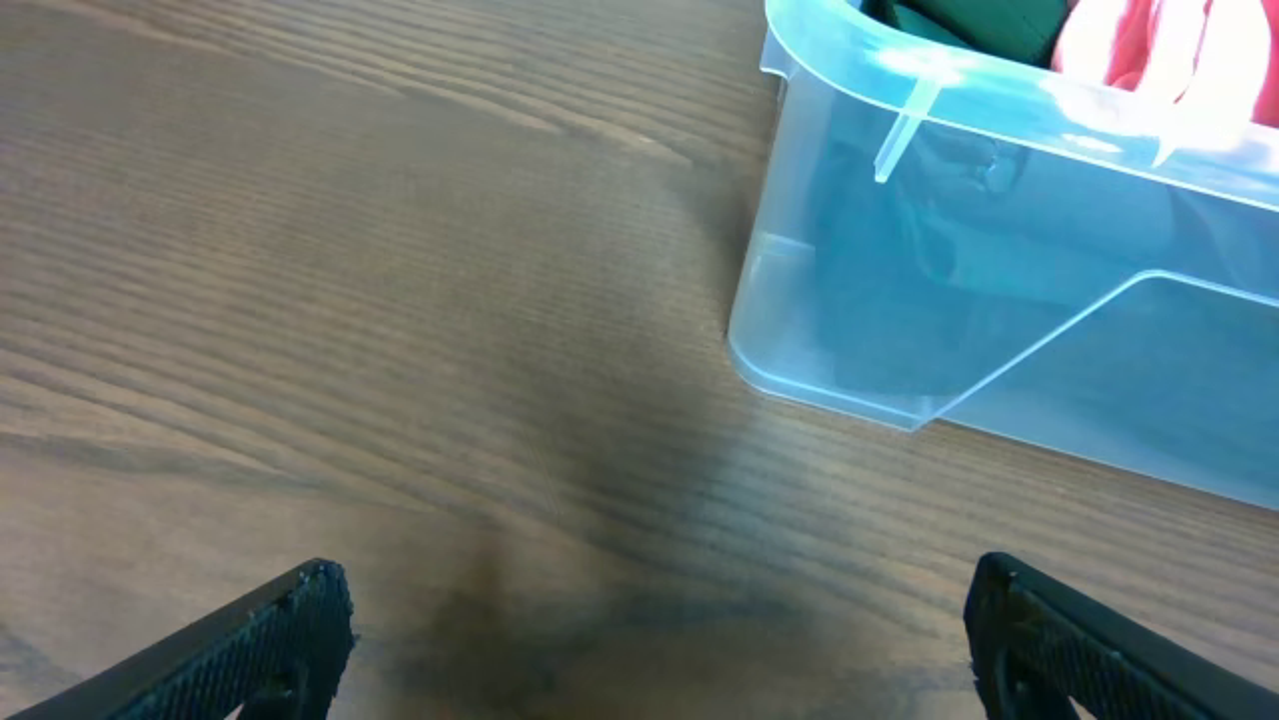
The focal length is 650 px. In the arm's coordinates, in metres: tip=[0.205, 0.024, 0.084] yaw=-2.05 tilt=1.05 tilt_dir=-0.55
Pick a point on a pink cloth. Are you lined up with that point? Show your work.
Pink cloth: at (1184, 51)
Where the gripper would land, going straight down: (591, 684)
Gap right in the picture ≈ 0.128 m
Gap up in the picture ≈ 0.125 m
Picture right, in the arm's axes = (cos(yaw), sin(yaw)) = (cos(-2.05), sin(-2.05)) = (-0.461, -0.887)
Picture up, in the arm's axes = (-sin(yaw), cos(yaw)) = (0.887, -0.461)
Move = gap right × picture right + gap up × picture up = 0.128 × (-0.461, -0.887) + 0.125 × (0.887, -0.461) = (0.052, -0.171) m
New position = tip + move = (0.205, 0.024) + (0.052, -0.171) = (0.257, -0.147) m
Length of the move = √(0.052² + (-0.171)²) = 0.179 m
Lined up (within 0.02 m)? 0.179 ≥ 0.02, so no
